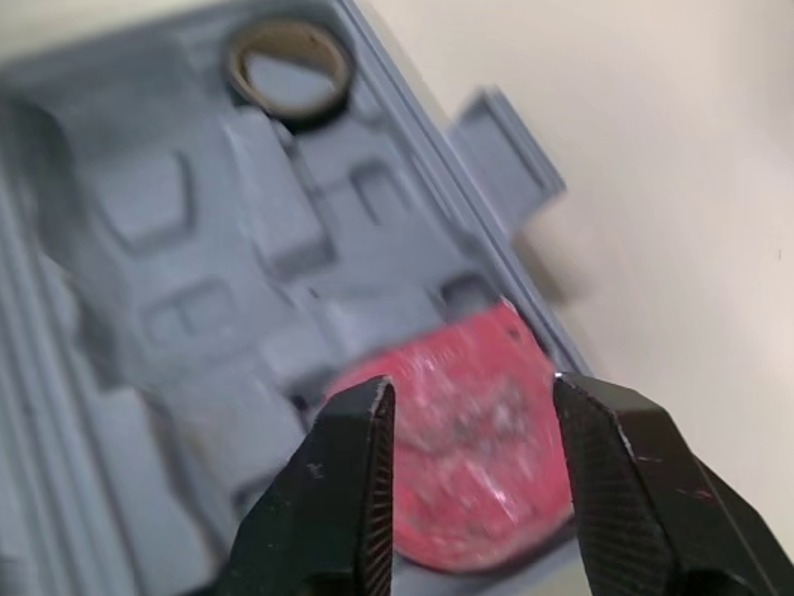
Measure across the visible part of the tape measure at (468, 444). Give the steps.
Real span ≈ 5.9 cm
Endpoints: (418, 335), (519, 555)
Span in pixels = √((519 − 418)² + (555 − 335)²) = 242 px
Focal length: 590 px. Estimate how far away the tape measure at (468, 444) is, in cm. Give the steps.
Distance = focal length × real span ÷ span in pixels = 590 × 5.9 ÷ 242 = 14.4 cm
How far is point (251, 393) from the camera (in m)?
0.158
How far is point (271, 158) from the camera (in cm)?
17.9
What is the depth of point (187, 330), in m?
0.164
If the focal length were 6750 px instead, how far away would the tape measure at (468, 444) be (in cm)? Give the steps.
Distance = focal length × real span ÷ span in pixels = 6750 × 5.9 ÷ 242 = 164.6 cm
